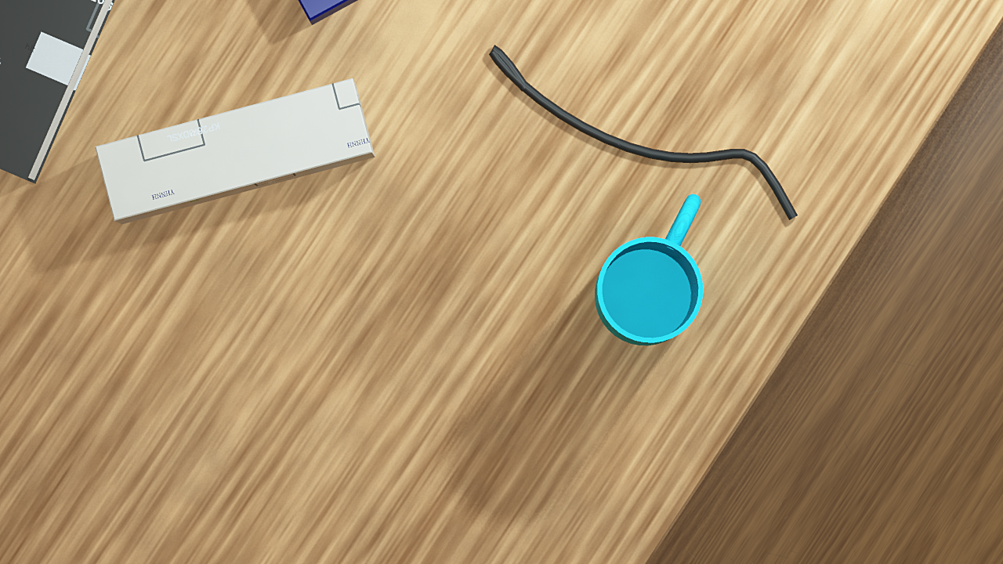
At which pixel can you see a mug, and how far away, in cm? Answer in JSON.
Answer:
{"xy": [651, 285], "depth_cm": 188.5}

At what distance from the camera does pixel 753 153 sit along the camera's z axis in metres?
1.89

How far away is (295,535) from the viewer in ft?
6.18

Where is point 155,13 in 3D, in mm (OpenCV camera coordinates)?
(-228, -177, 1901)

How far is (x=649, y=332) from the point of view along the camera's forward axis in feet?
6.18

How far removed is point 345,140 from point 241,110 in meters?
0.07

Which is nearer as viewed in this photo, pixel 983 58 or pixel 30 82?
pixel 30 82

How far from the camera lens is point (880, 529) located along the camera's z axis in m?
2.57

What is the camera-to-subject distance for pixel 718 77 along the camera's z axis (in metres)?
1.89

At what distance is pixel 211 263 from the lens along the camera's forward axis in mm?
1893

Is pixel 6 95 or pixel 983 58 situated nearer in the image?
pixel 6 95

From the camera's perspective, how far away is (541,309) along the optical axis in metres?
1.89

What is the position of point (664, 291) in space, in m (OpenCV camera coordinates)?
(0.106, 0.006, 1.885)

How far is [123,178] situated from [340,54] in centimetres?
16.6

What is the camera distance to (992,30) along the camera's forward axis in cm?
189.3

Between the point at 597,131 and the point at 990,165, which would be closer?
the point at 597,131

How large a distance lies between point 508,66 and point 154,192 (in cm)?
24.5

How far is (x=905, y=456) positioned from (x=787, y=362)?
5.28 inches
